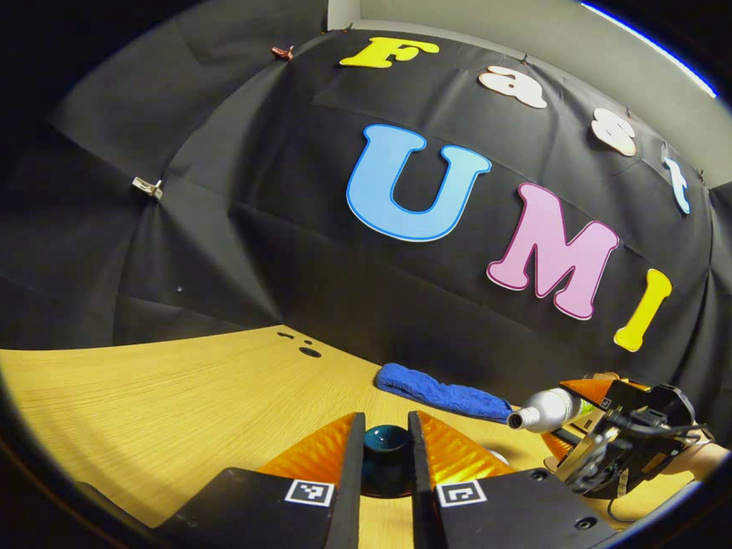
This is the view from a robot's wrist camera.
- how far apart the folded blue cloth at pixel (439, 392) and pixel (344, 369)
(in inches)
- 8.7 inches
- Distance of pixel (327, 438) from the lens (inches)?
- 4.0 inches
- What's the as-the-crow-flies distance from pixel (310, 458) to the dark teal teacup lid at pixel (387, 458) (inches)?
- 1.4 inches
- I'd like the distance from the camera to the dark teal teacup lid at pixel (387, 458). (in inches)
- 3.7 inches
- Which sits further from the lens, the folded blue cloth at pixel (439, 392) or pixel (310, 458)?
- The folded blue cloth at pixel (439, 392)
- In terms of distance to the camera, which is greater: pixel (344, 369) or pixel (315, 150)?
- Pixel (315, 150)
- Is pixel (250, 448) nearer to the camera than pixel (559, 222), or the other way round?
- Pixel (250, 448)
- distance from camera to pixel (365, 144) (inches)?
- 25.5 inches
